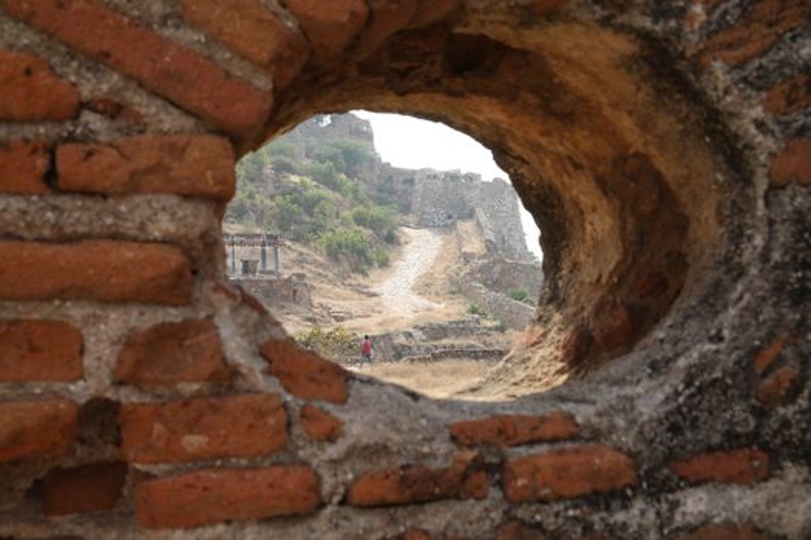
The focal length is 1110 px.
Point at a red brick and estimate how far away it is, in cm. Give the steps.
Position in the image: (226, 496)
Endpoints: (136, 505), (320, 488)
Size in pixels = √((320 - 136)² + (505 - 488)²) = 185 px
Real size ≈ 21.0 cm
Distance from the camera = focal length × real size / size in pixels = 1110 × 21.0 / 185 = 126.0 cm
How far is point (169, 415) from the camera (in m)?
1.265
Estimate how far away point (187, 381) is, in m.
1.267
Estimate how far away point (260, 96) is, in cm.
127.7
